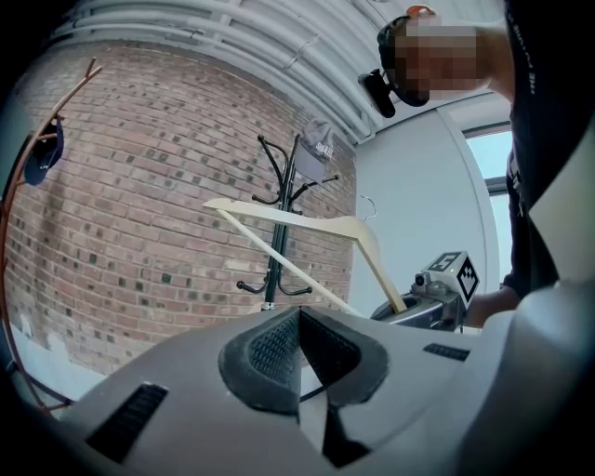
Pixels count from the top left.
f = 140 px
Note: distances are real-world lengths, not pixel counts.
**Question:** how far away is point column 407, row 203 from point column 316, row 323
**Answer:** Roughly 1345mm

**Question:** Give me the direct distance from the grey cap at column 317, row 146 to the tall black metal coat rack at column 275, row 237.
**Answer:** Roughly 336mm

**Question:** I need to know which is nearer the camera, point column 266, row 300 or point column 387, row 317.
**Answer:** Point column 387, row 317

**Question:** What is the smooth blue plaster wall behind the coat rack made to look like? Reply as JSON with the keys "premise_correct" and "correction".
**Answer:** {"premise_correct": false, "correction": "The wall behind the coat rack is not smooth blue plaster; it is reddish-brown brick."}

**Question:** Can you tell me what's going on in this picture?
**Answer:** A fisheye view from a gripper shows a pale hanger in front of a black coat rack and a brick wall, with a person wearing a head-mounted device at the upper right.

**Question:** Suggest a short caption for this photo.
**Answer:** Gripper and hanger by a brick wall

